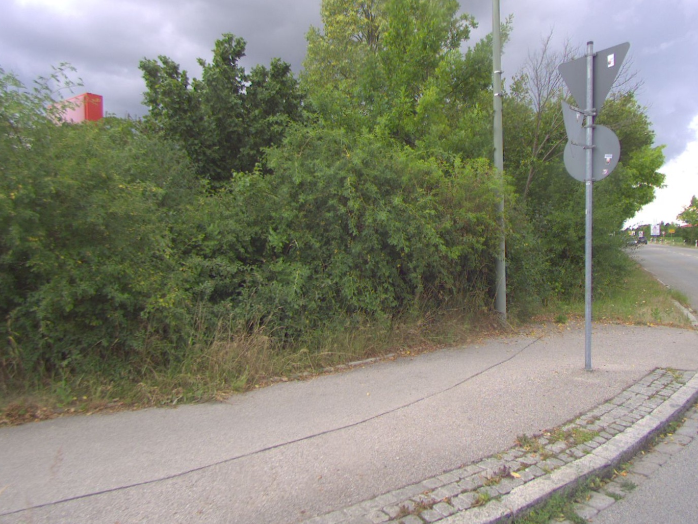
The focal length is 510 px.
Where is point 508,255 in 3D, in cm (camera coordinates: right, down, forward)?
(269, -10, 845)

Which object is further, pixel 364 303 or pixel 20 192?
pixel 364 303

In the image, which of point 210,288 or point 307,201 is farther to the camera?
point 307,201

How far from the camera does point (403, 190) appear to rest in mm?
7124

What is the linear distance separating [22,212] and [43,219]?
0.38 metres

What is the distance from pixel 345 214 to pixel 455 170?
2.18m

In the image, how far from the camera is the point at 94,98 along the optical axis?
4702 mm

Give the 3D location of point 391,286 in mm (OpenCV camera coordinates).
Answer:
(545, 297, 6414)

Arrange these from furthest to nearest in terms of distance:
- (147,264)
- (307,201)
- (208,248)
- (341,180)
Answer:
(307,201), (341,180), (208,248), (147,264)

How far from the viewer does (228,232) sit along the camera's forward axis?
5.94 metres

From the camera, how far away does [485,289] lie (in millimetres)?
7728

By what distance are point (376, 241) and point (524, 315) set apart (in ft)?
13.2

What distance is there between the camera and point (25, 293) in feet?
15.0

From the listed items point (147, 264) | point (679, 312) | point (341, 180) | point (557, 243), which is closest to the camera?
point (147, 264)

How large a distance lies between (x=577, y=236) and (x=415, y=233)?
5938 mm

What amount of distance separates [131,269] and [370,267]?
8.49 feet

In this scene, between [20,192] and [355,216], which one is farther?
[355,216]

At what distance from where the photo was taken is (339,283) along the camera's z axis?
6.12m

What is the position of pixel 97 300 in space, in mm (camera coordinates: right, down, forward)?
(-2303, 342, 4711)

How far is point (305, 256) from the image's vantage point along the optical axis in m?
6.29

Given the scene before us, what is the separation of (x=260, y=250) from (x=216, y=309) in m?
1.27

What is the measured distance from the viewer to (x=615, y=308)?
955 cm

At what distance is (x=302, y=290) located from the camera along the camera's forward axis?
16.8 feet
